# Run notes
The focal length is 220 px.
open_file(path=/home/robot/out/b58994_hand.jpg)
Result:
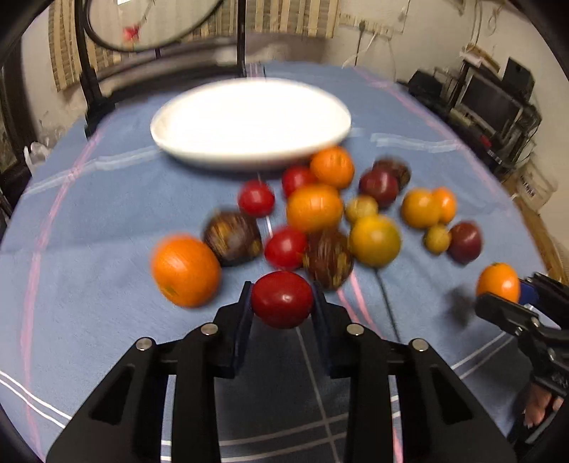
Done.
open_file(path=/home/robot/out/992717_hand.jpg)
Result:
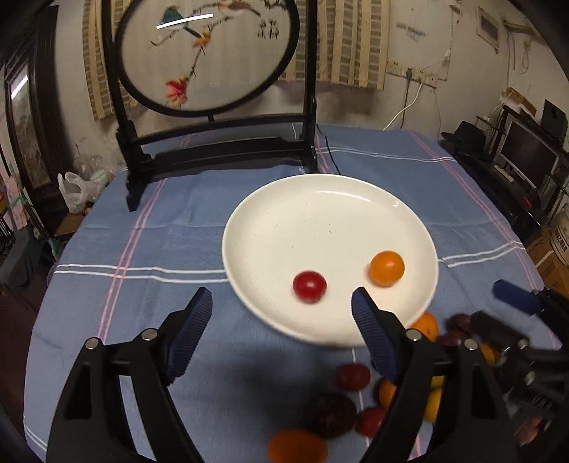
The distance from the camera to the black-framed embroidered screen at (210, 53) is 24 centimeters.
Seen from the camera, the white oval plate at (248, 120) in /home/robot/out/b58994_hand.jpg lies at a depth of 27 centimeters.
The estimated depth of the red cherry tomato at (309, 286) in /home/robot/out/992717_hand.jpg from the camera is 20 centimeters.
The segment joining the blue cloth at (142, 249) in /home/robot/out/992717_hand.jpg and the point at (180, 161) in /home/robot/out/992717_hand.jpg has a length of 19 centimeters.
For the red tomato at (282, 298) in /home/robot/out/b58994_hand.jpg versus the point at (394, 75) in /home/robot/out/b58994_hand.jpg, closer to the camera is the red tomato at (282, 298) in /home/robot/out/b58994_hand.jpg.
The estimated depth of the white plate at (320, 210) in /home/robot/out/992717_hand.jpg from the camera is 31 centimeters.
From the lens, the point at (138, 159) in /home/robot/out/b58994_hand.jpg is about 23 centimeters away.
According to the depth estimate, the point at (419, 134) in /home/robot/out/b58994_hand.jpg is 32 centimeters from the camera.
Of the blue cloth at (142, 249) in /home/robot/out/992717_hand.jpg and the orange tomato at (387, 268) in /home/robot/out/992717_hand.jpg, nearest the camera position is the orange tomato.
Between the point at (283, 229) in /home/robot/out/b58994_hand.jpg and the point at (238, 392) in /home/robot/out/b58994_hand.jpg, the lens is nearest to the point at (238, 392) in /home/robot/out/b58994_hand.jpg.
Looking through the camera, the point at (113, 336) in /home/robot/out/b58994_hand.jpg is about 11 centimeters away.
